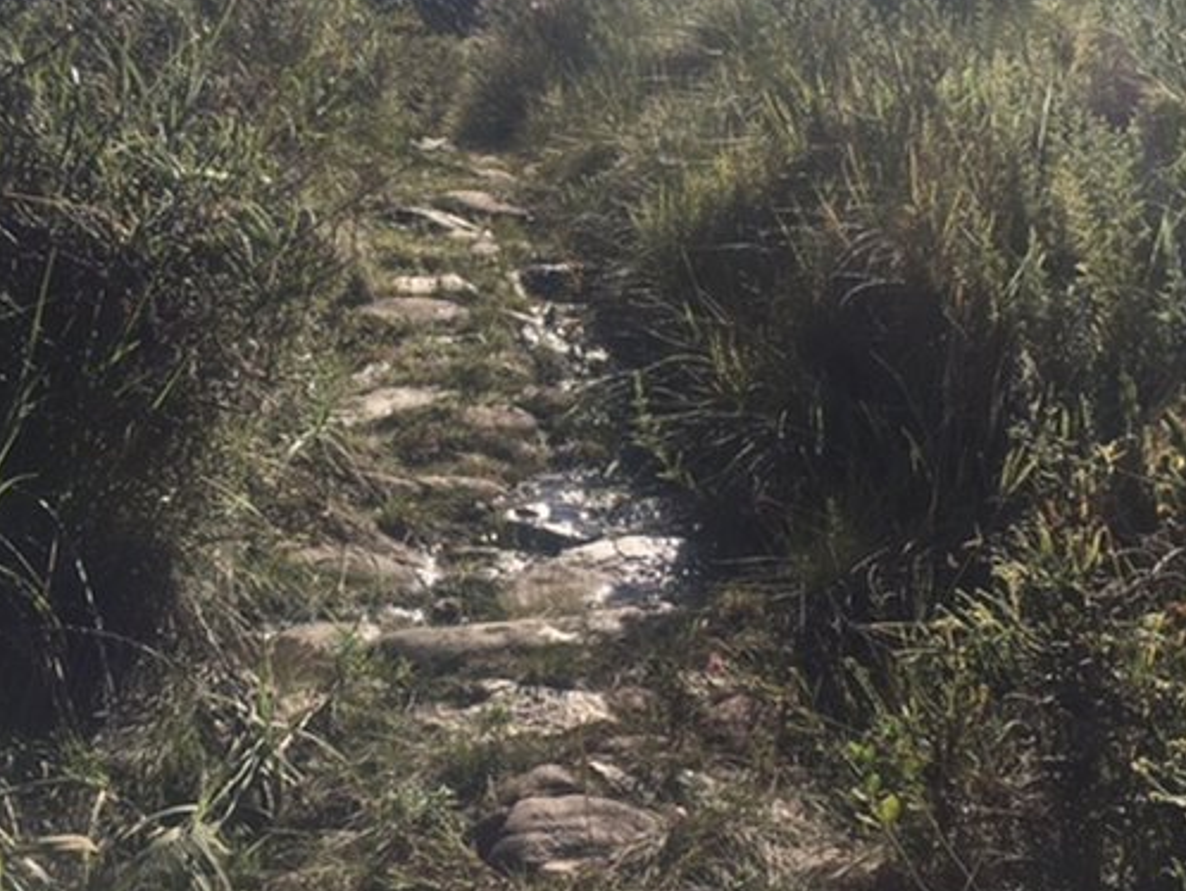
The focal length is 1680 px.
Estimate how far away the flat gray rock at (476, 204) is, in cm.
645.3
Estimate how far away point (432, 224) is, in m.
6.172
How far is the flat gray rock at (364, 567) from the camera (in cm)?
381.1
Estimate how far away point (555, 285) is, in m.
5.621
